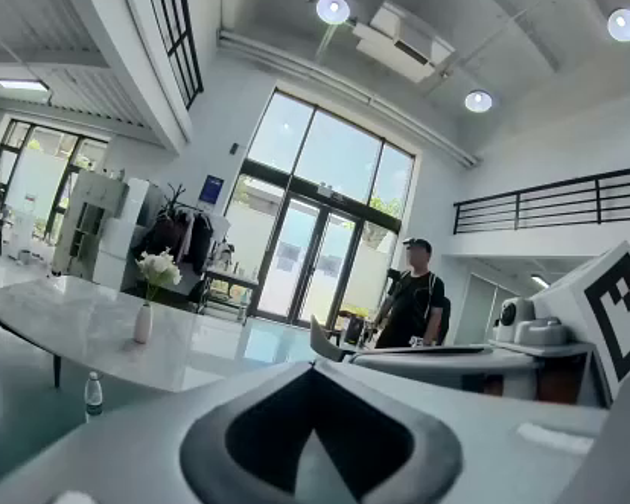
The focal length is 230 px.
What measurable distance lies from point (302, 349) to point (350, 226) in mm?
2574

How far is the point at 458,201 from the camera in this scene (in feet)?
16.125

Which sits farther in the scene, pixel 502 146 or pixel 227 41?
pixel 502 146

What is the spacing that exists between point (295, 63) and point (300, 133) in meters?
1.382

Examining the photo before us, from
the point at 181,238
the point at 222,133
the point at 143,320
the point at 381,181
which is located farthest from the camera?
the point at 381,181

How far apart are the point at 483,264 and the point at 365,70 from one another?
216.68 inches

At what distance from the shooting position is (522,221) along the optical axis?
132.49 inches

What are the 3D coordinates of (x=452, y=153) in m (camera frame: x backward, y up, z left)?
(-4.665, 2.301, -3.213)

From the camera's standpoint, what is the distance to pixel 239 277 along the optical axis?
9.847 feet

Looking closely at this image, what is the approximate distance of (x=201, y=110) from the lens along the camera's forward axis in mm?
3524

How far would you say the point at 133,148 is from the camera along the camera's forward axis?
318.3 cm

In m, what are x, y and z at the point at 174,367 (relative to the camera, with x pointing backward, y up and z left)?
(-0.569, -0.341, 0.411)

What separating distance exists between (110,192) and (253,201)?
2.386 meters

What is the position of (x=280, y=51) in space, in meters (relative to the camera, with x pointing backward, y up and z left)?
(-3.427, 3.733, 0.620)

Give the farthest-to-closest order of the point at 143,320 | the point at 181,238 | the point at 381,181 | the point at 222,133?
the point at 381,181 → the point at 222,133 → the point at 181,238 → the point at 143,320

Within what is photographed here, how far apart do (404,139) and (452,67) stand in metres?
1.843

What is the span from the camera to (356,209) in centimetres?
457.9

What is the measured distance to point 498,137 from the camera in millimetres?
4117

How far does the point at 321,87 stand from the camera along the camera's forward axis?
413.6 cm

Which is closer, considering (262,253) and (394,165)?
(262,253)

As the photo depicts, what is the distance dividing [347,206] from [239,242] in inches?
86.93

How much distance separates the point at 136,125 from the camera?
10.192ft
